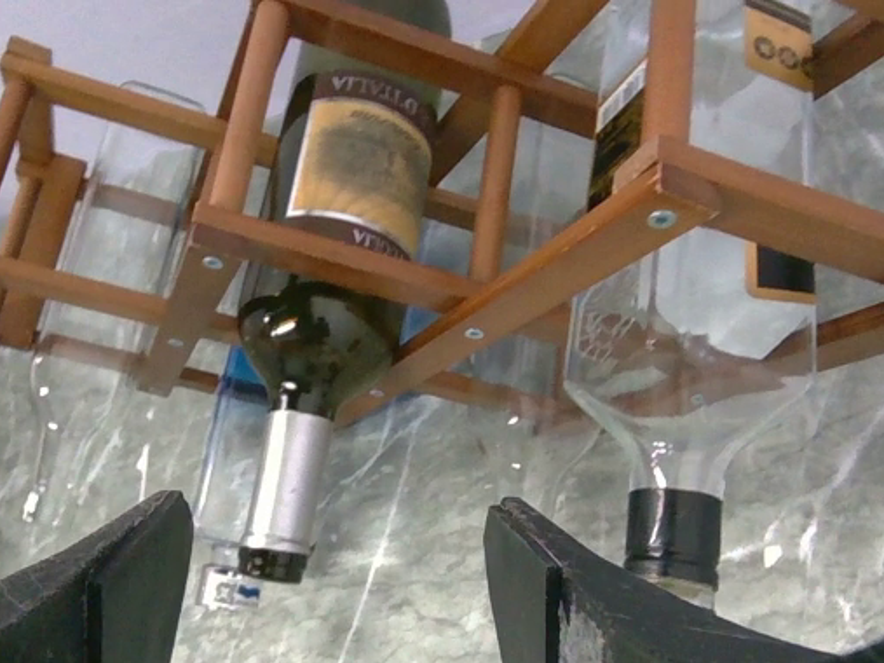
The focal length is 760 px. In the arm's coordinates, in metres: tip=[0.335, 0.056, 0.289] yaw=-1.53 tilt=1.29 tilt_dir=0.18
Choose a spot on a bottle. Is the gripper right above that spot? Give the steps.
Bottle: pixel (346, 192)
Where the gripper would land: (601, 641)
Gap right in the image: about -0.053 m
Gap up in the image: about 0.166 m
Image right, in the arm's axes = (cos(yaw), sin(yaw)) = (cos(-1.53), sin(-1.53)) = (0.041, -0.999)
Image up, in the arm's axes = (-sin(yaw), cos(yaw)) = (0.999, 0.041)
Move = gap right * image right + gap up * image up = -0.053 * (0.041, -0.999) + 0.166 * (0.999, 0.041) = (0.164, 0.060) m
Target = tip + move = (0.335, 0.056) + (0.164, 0.060) = (0.499, 0.116) m
Length of the move = sqrt(0.164^2 + 0.060^2) = 0.175 m
Lined up (within 0.02 m)? 0.175 >= 0.02, so no
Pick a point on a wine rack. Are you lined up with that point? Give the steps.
Wine rack: pixel (684, 187)
Where the gripper would land: (601, 641)
Gap right in the image: about 0.073 m
Gap up in the image: about 0.088 m
Image right, in the arm's axes = (cos(yaw), sin(yaw)) = (cos(-1.53), sin(-1.53)) = (0.041, -0.999)
Image up, in the arm's axes = (-sin(yaw), cos(yaw)) = (0.999, 0.041)
Move = gap right * image right + gap up * image up = 0.073 * (0.041, -0.999) + 0.088 * (0.999, 0.041) = (0.091, -0.069) m
Target = tip + move = (0.335, 0.056) + (0.091, -0.069) = (0.426, -0.013) m
Length of the move = sqrt(0.091^2 + (-0.069)^2) = 0.114 m
Lined up (within 0.02 m)? 0.114 >= 0.02, so no
